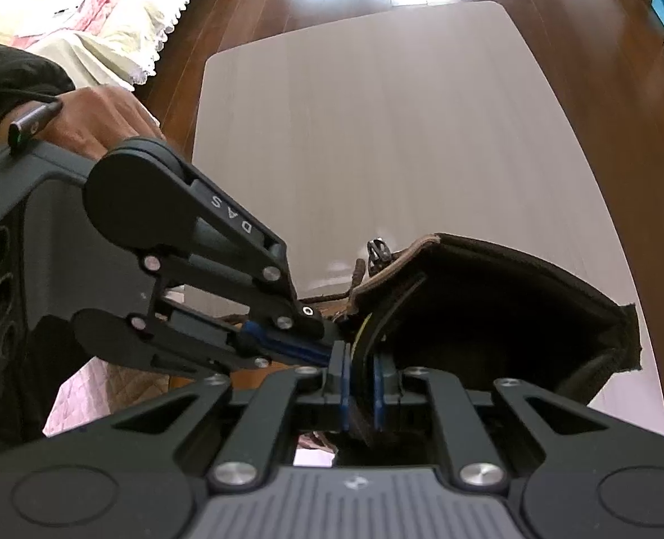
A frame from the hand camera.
Input: Which lies at a shorter distance from the camera: the surface at (x=172, y=171) or the surface at (x=91, y=42)?
Output: the surface at (x=172, y=171)
Input: Give me the depth of the surface at (x=297, y=104). (in cm)
Output: 44cm
Input: Depth-wise, the surface at (x=26, y=152) or the surface at (x=637, y=59): which comes first?
Output: the surface at (x=26, y=152)
Input: Checking: how far is the surface at (x=172, y=171) from the surface at (x=297, y=104), in cm?
Output: 33cm
